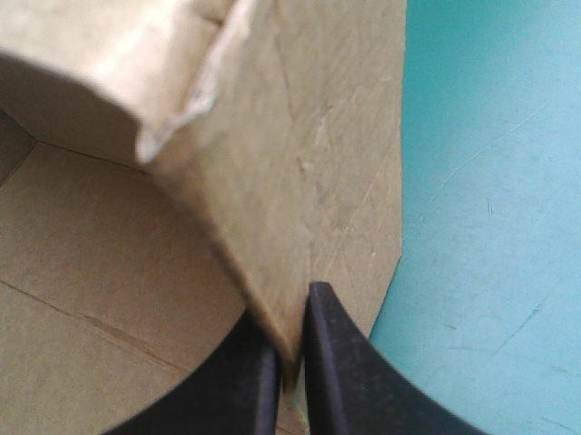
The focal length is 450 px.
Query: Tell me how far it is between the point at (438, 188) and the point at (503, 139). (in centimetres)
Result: Just about 4.6 centimeters.
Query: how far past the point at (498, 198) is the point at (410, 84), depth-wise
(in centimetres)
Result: That's about 4.9 centimeters.
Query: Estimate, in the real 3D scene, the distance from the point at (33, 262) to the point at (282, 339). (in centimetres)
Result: Around 20.8 centimeters.
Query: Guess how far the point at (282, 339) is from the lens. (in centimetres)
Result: Its depth is about 9.4 centimeters.
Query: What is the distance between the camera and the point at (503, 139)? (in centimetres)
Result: 24.9 centimeters from the camera.
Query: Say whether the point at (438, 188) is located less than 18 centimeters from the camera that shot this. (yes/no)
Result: No.
